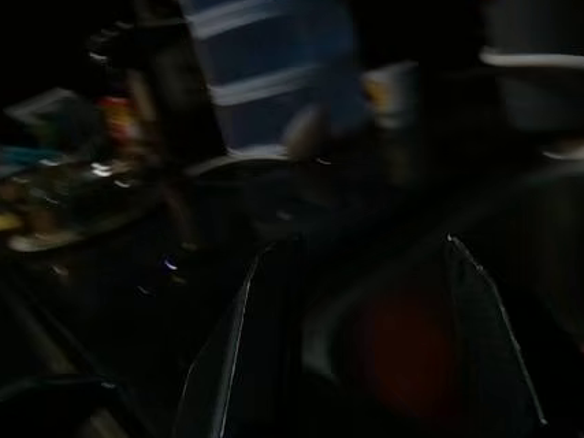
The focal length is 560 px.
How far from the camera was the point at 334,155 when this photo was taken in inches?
27.15

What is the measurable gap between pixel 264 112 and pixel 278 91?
0.038 meters

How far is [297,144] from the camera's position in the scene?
0.685 meters

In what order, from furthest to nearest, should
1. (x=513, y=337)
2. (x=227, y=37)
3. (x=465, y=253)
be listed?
(x=227, y=37) > (x=465, y=253) > (x=513, y=337)

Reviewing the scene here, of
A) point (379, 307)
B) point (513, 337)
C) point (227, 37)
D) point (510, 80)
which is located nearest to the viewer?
point (513, 337)

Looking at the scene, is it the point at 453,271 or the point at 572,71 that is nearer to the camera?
the point at 453,271

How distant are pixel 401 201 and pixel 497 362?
35.3 cm

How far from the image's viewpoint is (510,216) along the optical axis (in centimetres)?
45.5

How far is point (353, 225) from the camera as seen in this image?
40.6 centimetres

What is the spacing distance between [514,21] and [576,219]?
0.190 metres

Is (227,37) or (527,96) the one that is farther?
(227,37)

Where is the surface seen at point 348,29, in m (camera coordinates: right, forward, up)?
(0.078, 0.746, 0.264)

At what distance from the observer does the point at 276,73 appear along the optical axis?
728 mm

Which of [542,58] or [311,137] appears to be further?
[311,137]

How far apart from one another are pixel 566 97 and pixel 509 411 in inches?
19.29

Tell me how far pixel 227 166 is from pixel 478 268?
0.706 m

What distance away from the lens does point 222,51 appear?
29.32 inches

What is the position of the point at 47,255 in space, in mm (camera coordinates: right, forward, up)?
(-300, 706, -43)

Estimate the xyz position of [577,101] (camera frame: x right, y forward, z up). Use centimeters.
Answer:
(26.3, 48.2, 10.7)

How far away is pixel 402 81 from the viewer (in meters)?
0.692

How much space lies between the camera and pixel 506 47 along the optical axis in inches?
19.95

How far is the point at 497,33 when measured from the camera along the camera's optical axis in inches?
20.01
